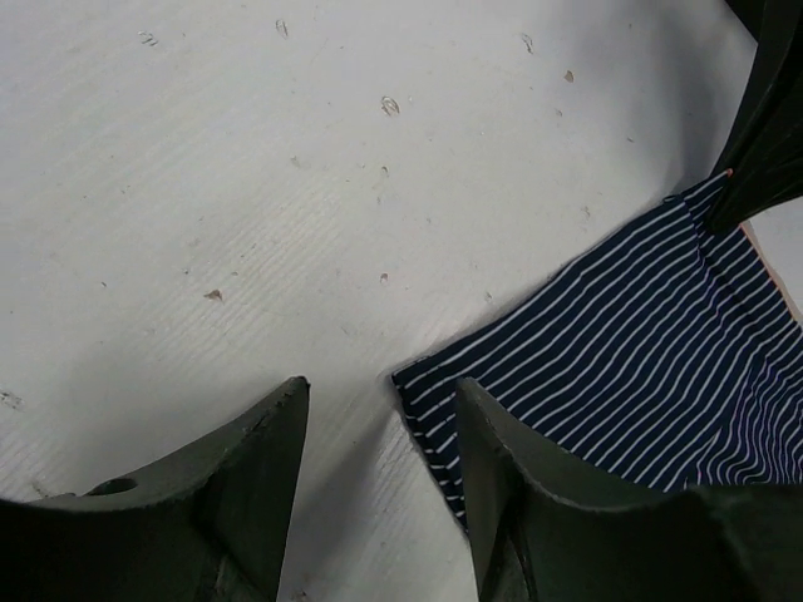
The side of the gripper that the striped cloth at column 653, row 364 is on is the right.
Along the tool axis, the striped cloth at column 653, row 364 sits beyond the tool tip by 0.05m.
